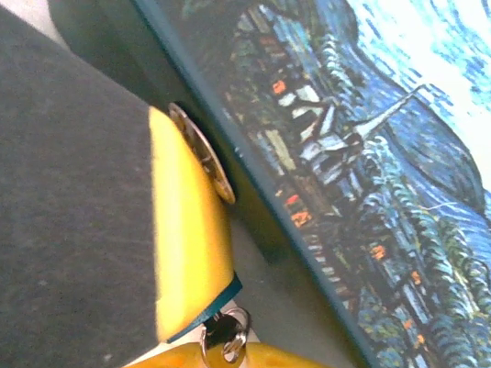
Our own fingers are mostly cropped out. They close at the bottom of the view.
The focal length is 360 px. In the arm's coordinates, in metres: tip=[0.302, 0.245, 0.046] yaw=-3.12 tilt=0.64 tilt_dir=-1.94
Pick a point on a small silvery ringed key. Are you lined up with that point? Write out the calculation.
Small silvery ringed key: at (226, 341)
Where the gripper would land if lowered straight down: (226, 360)
Gap right in the picture ≈ -0.002 m
Gap up in the picture ≈ 0.005 m
Picture right, in the arm's axes = (cos(yaw), sin(yaw)) = (cos(-3.12), sin(-3.12)) = (-1.000, -0.022)
Picture up, in the arm's axes = (-sin(yaw), cos(yaw)) = (0.022, -1.000)
Move = gap right × picture right + gap up × picture up = -0.002 × (-1.000, -0.022) + 0.005 × (0.022, -1.000) = (0.002, -0.005) m
Goal = tip + move = (0.302, 0.245) + (0.002, -0.005) = (0.304, 0.240) m
Length of the move = √(0.002² + (-0.005)²) = 0.005 m
Lined up (within 0.02 m)? 0.005 < 0.02, so yes
